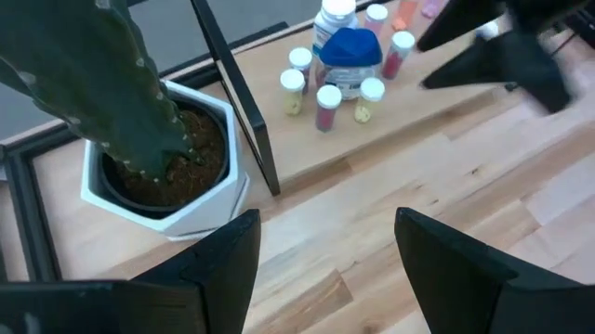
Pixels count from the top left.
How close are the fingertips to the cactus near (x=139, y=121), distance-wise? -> 13.7cm
